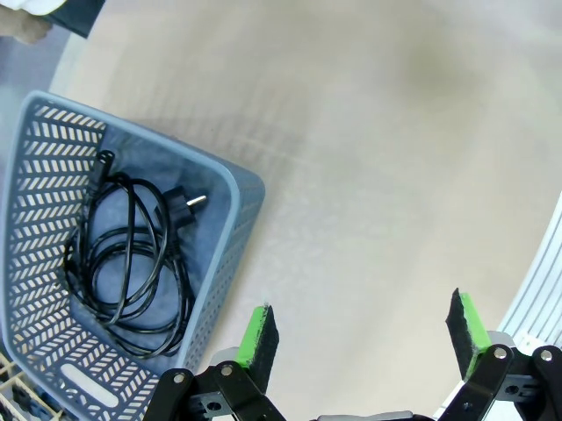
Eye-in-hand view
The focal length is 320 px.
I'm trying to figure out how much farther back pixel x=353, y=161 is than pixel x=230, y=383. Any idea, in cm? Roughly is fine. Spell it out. Twenty centimetres
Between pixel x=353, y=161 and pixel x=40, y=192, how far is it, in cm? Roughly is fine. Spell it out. Thirty-one centimetres
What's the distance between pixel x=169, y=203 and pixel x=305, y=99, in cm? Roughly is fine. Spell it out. Sixteen centimetres
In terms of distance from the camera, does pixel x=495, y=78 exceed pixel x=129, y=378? Nope
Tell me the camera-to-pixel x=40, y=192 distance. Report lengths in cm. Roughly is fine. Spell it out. Twenty-six centimetres
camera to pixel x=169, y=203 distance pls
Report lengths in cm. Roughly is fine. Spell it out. Twenty-eight centimetres
